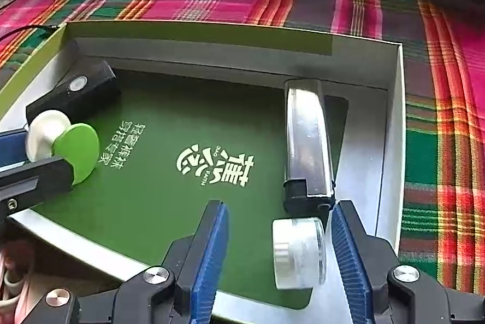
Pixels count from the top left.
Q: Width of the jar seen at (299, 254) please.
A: 1.9 cm
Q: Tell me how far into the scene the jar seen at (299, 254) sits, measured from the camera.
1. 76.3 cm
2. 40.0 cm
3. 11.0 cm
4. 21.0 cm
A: 3.
